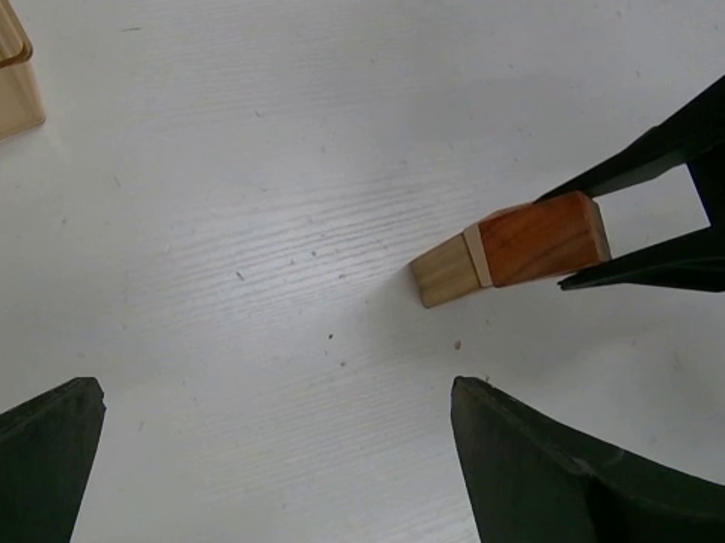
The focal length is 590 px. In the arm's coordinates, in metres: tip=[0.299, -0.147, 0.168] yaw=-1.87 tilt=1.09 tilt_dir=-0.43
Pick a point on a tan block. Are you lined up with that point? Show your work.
Tan block: pixel (445, 272)
Where the gripper would land if lowered straight down: (210, 414)
Gap right in the image ≈ 0.115 m
Gap up in the image ≈ 0.072 m
Image right, in the arm's axes = (cos(yaw), sin(yaw)) = (cos(-1.87), sin(-1.87)) = (-0.295, -0.956)
Image up, in the arm's axes = (-sin(yaw), cos(yaw)) = (0.956, -0.295)
Move = gap right × image right + gap up × image up = 0.115 × (-0.295, -0.956) + 0.072 × (0.956, -0.295) = (0.035, -0.131) m
New position = tip + move = (0.299, -0.147) + (0.035, -0.131) = (0.334, -0.278) m
Length of the move = √(0.035² + (-0.131)²) = 0.136 m
Lined up (within 0.02 m)? 0.136 ≥ 0.02, so no
